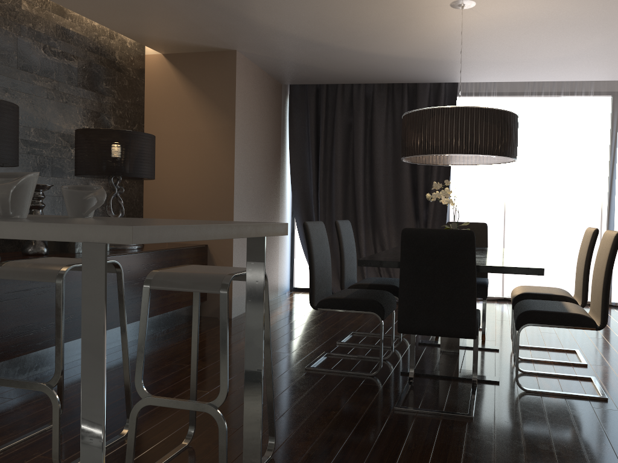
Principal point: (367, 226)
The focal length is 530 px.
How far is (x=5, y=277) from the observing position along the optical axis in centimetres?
212

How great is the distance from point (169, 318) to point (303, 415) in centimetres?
229

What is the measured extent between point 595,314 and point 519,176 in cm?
331

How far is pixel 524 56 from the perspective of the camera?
4.89m

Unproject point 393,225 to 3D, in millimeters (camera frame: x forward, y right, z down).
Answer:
(6383, 310, -5)

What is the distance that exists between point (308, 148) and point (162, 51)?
2067 millimetres

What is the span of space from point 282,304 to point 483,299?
238 centimetres

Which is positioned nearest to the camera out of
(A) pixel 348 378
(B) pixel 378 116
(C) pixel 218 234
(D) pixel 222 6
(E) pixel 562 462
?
(C) pixel 218 234

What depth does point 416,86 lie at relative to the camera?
6.21 m

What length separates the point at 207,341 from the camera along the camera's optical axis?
4116 mm

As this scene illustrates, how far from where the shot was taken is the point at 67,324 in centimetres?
340

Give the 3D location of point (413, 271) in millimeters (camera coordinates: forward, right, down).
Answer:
(2740, 239, 234)

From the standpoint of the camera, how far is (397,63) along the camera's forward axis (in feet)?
17.1

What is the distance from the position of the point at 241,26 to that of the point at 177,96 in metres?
1.19

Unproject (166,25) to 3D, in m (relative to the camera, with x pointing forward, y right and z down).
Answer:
(4.27, -1.61, -1.62)

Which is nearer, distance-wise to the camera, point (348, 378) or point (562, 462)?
point (562, 462)

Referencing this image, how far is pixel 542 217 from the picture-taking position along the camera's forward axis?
626 centimetres

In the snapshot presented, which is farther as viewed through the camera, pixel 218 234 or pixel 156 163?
pixel 156 163

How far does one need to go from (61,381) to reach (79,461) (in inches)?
20.5

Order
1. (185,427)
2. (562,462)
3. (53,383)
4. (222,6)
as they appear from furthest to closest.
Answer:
(222,6)
(185,427)
(562,462)
(53,383)

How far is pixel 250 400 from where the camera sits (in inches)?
70.0

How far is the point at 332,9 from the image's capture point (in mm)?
3851

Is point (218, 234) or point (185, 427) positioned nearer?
point (218, 234)
